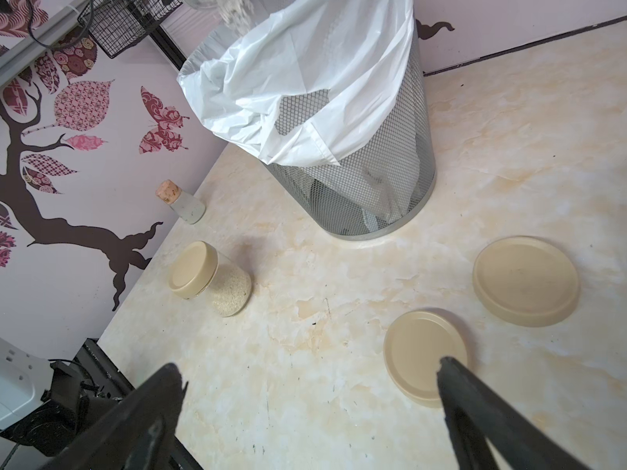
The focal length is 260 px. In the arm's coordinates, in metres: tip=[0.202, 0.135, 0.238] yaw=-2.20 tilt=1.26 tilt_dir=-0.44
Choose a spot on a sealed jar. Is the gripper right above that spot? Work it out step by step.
Sealed jar: at (211, 280)
Going straight down, the gripper lands at: (435, 445)
Gap right in the picture: about -0.246 m
Gap up in the picture: about 0.182 m
Picture right, in the arm's axes = (cos(yaw), sin(yaw)) = (cos(-2.20), sin(-2.20)) = (-0.589, -0.808)
Picture up, in the arm's axes = (-sin(yaw), cos(yaw)) = (0.808, -0.589)
Move = gap right * picture right + gap up * picture up = -0.246 * (-0.589, -0.808) + 0.182 * (0.808, -0.589) = (0.292, 0.092) m
Target = tip + move = (0.202, 0.135) + (0.292, 0.092) = (0.494, 0.227) m
Length of the move = sqrt(0.292^2 + 0.092^2) = 0.306 m
Lined up (within 0.02 m)? 0.306 >= 0.02, so no
